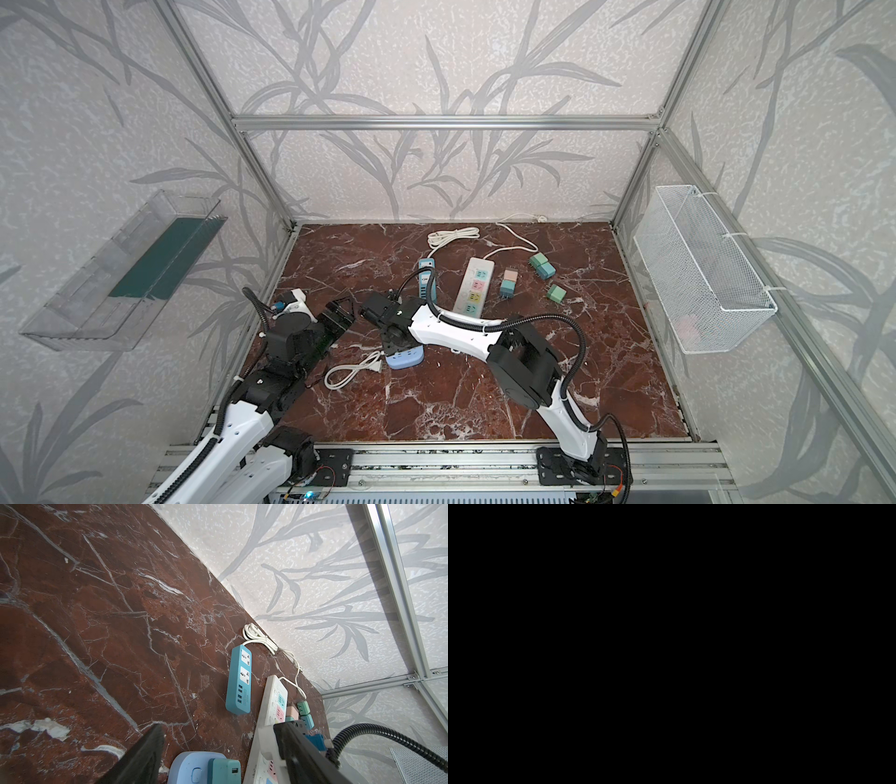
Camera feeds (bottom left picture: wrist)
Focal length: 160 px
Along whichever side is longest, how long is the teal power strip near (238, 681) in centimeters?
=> Somewhere around 15.7 cm.
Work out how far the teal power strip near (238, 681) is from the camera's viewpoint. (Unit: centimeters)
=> That's 36.0 cm.
